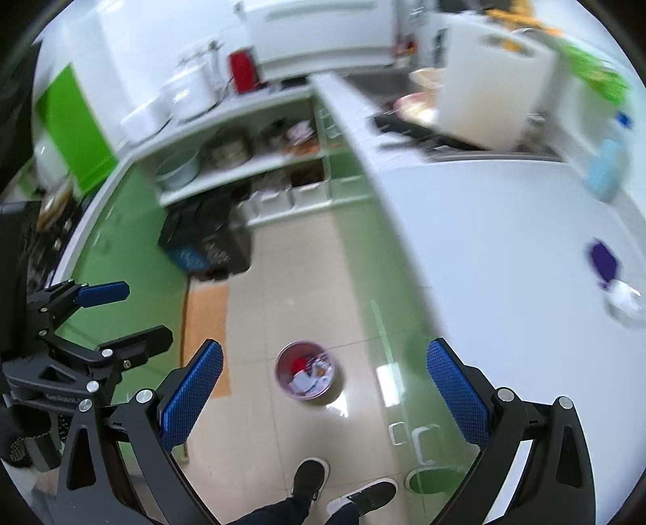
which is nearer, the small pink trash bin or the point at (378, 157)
the point at (378, 157)
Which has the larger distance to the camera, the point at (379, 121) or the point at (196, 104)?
the point at (196, 104)
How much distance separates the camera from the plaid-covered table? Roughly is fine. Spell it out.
not in frame
